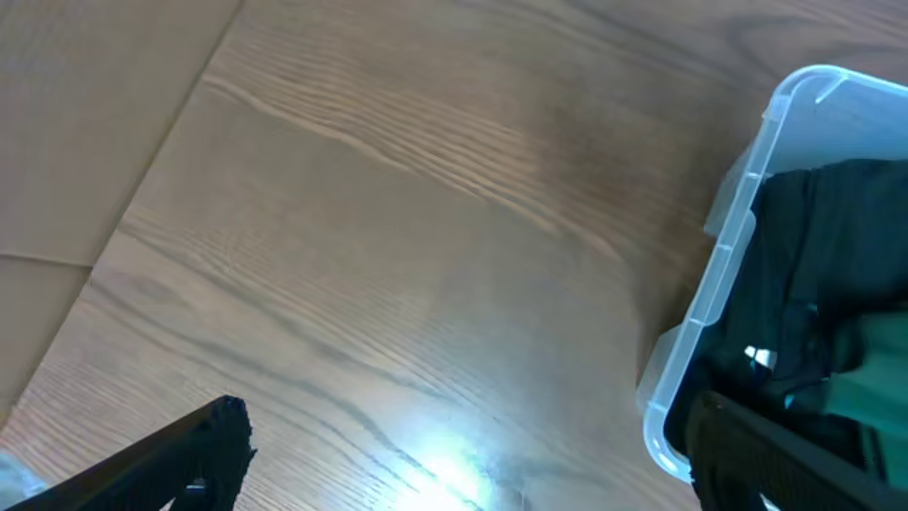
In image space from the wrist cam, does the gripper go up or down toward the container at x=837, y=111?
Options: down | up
up
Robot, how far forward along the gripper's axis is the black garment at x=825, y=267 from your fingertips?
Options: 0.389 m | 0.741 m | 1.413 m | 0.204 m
0.204 m
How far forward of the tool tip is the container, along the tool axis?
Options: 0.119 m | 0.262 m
0.262 m
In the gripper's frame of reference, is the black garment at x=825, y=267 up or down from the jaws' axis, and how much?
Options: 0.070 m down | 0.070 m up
0.070 m down
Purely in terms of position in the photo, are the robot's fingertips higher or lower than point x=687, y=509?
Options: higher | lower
higher
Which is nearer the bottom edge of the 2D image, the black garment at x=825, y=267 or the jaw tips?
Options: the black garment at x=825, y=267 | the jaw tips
the jaw tips
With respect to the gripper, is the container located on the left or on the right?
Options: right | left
right
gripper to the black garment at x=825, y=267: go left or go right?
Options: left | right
right
